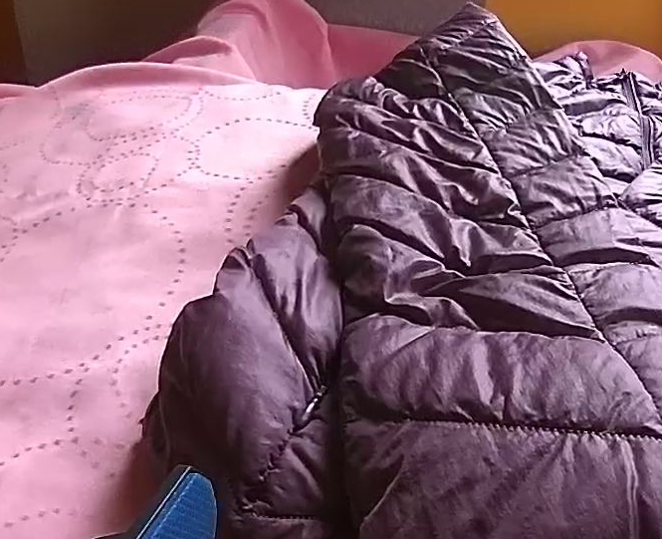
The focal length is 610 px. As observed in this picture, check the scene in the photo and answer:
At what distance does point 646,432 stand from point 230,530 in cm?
14.2

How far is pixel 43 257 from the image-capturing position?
0.339 metres

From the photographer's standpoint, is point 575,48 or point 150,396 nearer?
point 150,396

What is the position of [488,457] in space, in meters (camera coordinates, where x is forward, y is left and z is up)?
(0.166, -0.044, -0.054)

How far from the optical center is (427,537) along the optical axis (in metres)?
0.154

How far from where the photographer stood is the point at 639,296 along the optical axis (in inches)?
8.48

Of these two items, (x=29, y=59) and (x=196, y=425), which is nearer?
(x=196, y=425)

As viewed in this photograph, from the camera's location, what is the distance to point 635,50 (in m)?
0.930

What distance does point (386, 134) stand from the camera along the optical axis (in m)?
0.369

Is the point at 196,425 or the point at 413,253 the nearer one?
the point at 196,425

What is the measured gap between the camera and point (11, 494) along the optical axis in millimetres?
232

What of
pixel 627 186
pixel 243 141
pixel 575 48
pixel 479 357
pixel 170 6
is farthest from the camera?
pixel 170 6

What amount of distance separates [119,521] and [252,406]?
78 mm

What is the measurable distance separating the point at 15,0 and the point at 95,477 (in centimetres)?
153.2

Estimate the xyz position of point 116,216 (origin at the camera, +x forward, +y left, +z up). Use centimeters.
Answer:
(36.4, 13.3, 3.3)

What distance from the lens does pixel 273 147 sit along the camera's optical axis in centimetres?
43.0

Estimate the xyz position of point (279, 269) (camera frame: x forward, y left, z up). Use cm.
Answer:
(27.1, 2.3, 0.0)

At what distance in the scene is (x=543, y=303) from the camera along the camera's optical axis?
0.219m

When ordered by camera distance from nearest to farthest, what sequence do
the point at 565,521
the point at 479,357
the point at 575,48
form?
1. the point at 565,521
2. the point at 479,357
3. the point at 575,48

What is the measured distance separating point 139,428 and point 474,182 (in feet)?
0.676

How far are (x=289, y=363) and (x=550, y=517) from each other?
0.395ft

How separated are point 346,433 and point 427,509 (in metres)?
0.046

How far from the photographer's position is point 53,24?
1380 mm
